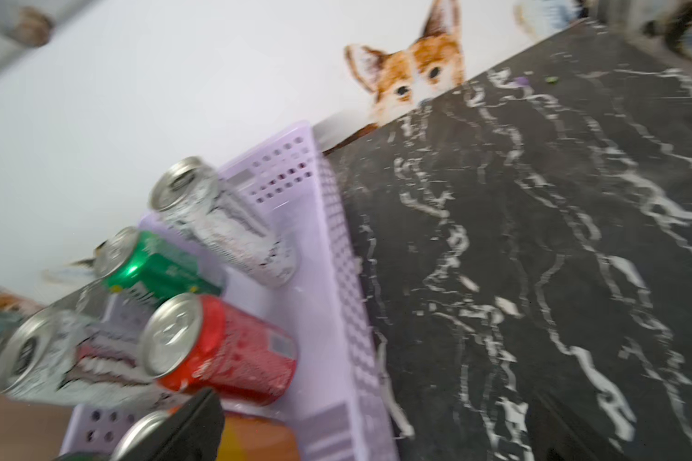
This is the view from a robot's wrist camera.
> How much jaw opening does the silver can at x=195, y=203 require (cm)? Roughly is fine. Answer in a sentence.
It measures about 5 centimetres.
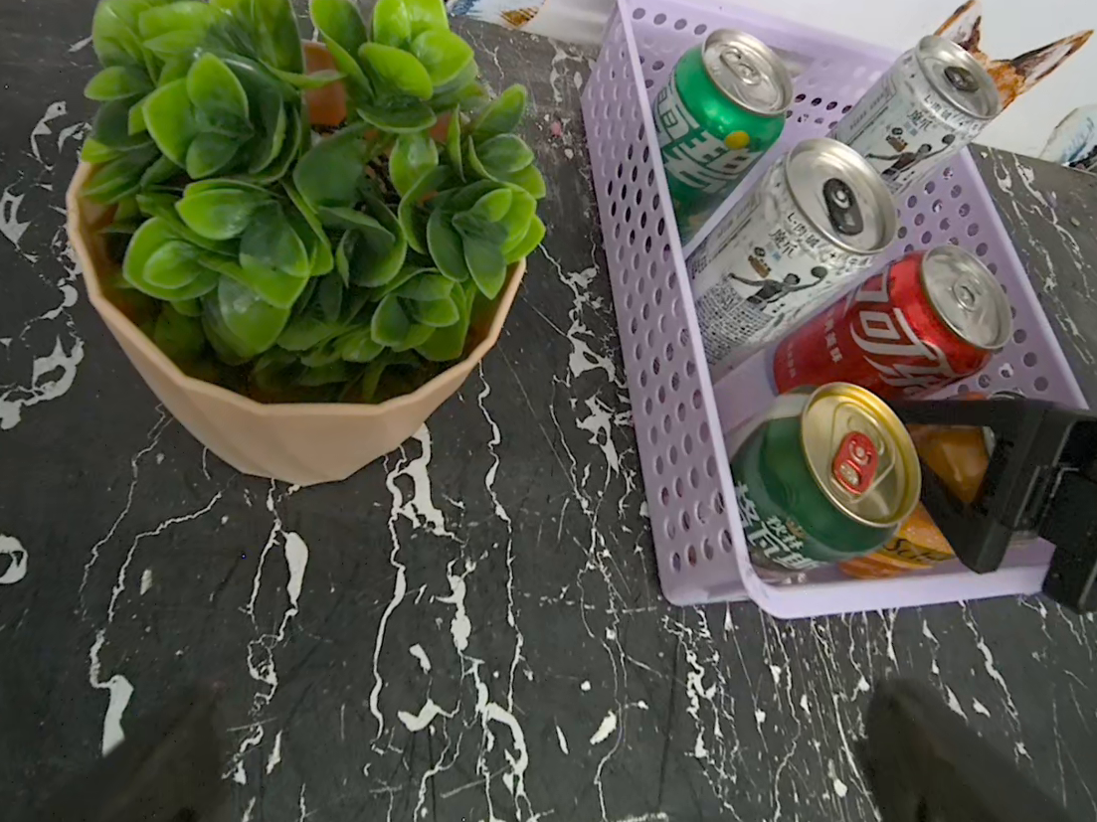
> How much jaw opening does the dark green can at x=825, y=466 require (cm)? Roughly is fine. Answer in a sentence.
It measures about 7 centimetres.
